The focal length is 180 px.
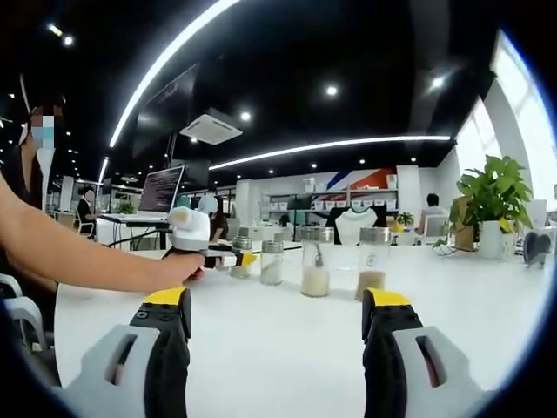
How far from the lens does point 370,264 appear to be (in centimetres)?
24.7

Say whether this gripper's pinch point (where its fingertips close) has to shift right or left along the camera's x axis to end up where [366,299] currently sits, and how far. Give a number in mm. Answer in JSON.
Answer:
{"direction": "right", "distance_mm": 46}

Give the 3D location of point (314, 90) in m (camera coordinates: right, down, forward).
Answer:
(0.597, -1.882, 2.432)

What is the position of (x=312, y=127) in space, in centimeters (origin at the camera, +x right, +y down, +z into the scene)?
(74.0, -171.6, 356.6)

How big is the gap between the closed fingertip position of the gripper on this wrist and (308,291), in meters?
0.185

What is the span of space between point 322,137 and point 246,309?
13.982 ft

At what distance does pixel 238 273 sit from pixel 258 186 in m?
5.908

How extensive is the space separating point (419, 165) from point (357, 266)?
5263mm

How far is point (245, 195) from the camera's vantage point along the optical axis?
18.961 ft

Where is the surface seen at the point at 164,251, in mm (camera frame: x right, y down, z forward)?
(-418, 157, 577)

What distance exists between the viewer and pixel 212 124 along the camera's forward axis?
2808 mm

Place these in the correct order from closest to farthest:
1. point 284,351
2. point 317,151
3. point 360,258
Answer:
point 284,351
point 360,258
point 317,151

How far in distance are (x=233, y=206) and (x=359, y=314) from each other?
5810 mm

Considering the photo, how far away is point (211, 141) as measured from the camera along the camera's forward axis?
11.305 ft

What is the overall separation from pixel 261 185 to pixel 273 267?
19.422 ft

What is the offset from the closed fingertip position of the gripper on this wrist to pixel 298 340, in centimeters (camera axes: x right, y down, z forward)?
(1.2, 8.4, 2.9)

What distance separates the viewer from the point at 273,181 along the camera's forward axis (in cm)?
604.0

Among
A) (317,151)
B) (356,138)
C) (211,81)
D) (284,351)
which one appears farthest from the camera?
(317,151)

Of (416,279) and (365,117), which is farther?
(365,117)

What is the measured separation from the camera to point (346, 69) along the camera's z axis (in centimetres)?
186.5

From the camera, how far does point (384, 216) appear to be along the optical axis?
3.201 feet

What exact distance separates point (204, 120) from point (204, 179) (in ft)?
4.491

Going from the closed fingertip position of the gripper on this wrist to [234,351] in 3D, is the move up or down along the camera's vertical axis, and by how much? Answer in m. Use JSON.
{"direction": "down", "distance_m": 0.081}

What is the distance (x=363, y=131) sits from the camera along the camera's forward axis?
3.462 meters

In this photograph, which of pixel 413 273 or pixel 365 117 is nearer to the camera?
pixel 413 273

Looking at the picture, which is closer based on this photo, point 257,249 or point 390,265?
point 390,265

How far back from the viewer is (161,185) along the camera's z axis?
0.752 meters
